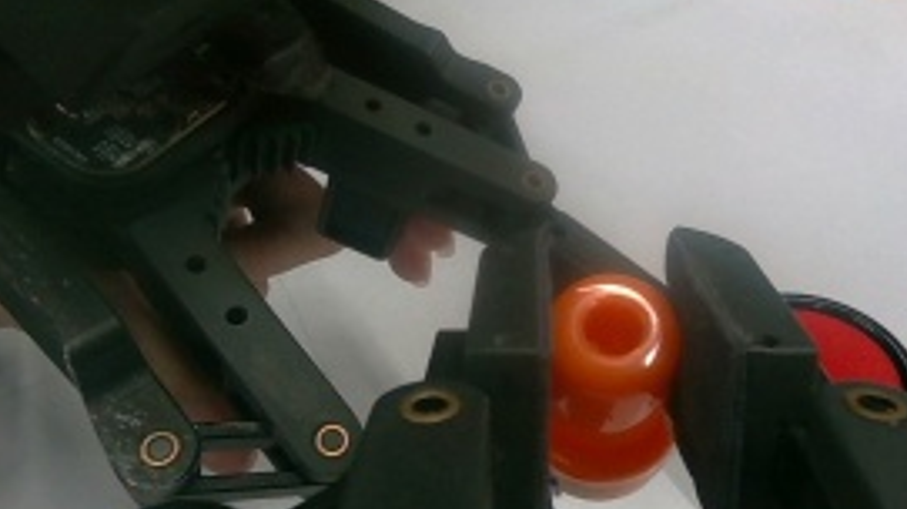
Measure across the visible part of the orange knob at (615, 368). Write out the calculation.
Physical size ≈ 2.9 cm
Edge pixels: (615, 276), (615, 493)
Size in the image = 493 - 276 = 217 px
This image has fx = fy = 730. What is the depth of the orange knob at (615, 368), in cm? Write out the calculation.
Distance = focal length * physical size / size in the image = 730 * 2.9 / 217 = 9.8 cm
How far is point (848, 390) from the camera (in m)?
0.072
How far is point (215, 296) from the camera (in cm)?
10.9
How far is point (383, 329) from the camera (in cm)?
26.0
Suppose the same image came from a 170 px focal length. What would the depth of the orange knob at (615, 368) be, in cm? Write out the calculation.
Distance = focal length * physical size / size in the image = 170 * 2.9 / 217 = 2.3 cm
